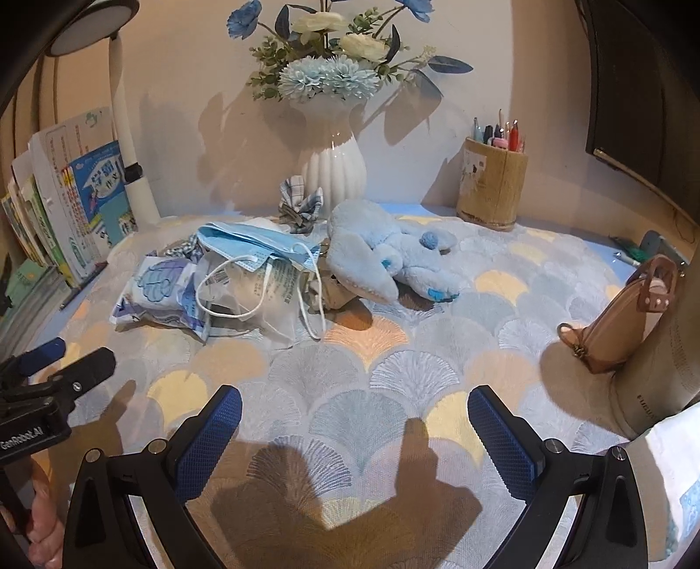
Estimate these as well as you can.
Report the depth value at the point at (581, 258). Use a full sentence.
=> The point at (581, 258) sits 10.7 inches from the camera.
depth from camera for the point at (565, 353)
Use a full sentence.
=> The camera is separated from the point at (565, 353) by 6.5 inches.
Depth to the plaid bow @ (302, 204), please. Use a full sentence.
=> The camera sees the plaid bow @ (302, 204) at a depth of 11.6 inches.
